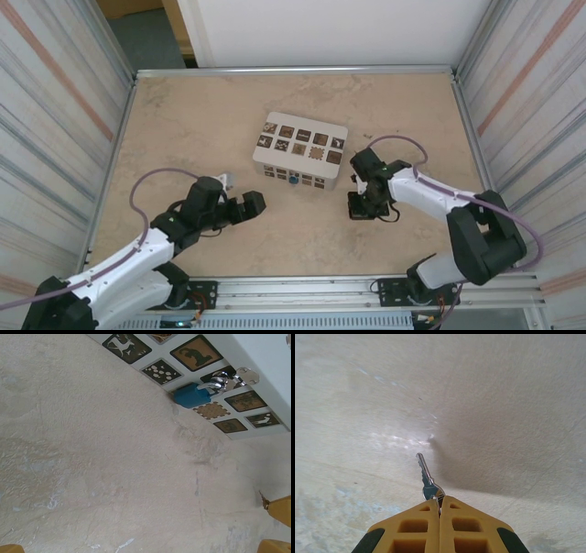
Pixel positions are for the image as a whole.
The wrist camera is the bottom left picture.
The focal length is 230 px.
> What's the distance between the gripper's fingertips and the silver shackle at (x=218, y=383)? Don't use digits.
Fifteen centimetres
